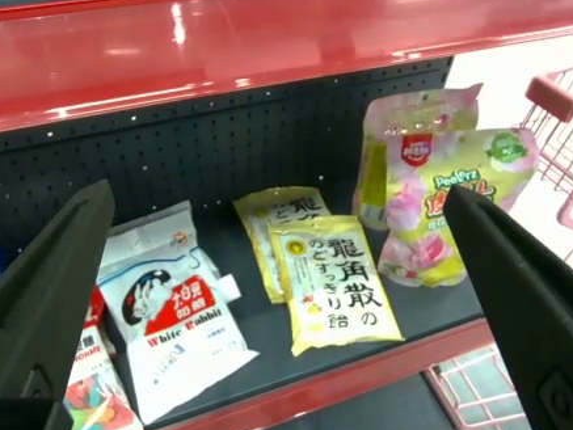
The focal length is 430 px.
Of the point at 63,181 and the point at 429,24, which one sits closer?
the point at 429,24

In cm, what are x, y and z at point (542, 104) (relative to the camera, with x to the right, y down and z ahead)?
(31.0, -13.5, 55.4)

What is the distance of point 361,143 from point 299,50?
20.48 inches

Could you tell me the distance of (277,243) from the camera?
57.9cm

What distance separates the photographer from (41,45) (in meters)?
0.145

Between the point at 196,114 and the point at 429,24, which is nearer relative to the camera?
the point at 429,24

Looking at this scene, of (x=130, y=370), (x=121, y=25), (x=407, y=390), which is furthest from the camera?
(x=407, y=390)

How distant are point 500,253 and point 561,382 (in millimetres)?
30

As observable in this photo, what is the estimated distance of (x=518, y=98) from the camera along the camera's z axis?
643mm

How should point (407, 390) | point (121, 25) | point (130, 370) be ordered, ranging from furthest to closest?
point (407, 390) > point (130, 370) > point (121, 25)

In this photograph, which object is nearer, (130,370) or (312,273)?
(130,370)

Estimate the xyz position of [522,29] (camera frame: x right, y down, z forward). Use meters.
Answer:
(0.112, -0.089, 0.217)

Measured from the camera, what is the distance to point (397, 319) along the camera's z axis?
0.550 meters

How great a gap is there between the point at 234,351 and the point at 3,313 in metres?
0.424

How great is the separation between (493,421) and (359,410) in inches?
9.93

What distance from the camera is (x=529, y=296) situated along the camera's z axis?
0.095 meters

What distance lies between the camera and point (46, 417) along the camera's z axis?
6.0cm

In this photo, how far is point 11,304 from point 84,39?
10.8 centimetres

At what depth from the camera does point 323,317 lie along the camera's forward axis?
1.678 ft

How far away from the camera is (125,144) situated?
21.00 inches

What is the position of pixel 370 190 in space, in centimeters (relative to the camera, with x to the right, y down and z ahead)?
(11.0, -3.2, 59.0)

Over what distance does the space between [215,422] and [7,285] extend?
1.414ft

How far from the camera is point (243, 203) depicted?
64.4 centimetres
